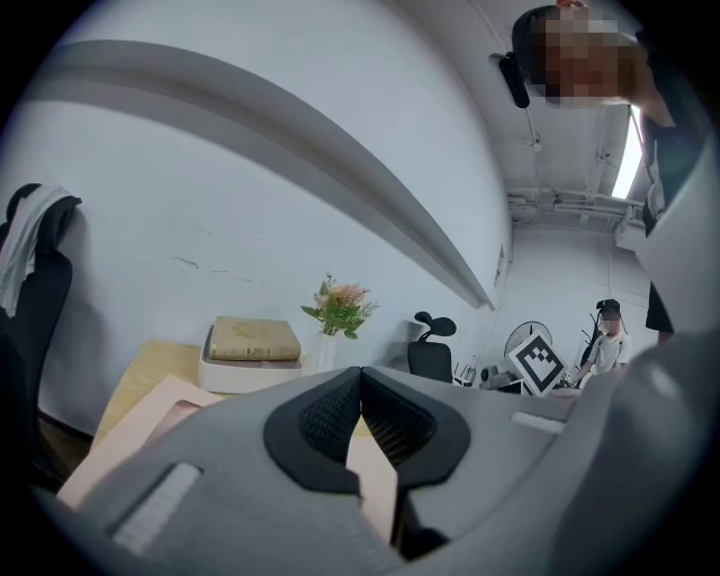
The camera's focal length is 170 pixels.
- Which is closer: the surface at (352, 185), the surface at (462, 257)?
- Closer: the surface at (352, 185)
- How far back from the lens is the surface at (395, 171)?
- 54.2 cm, roughly.
- As seen in the photo, which lies farther from the camera: the surface at (424, 188) or the surface at (268, 293)?
- the surface at (424, 188)
- What distance separates the surface at (244, 183) from the camera?
- Maybe 41.4 cm.
- In this picture, how far from the camera is the surface at (402, 179)?
- 56.7 cm.
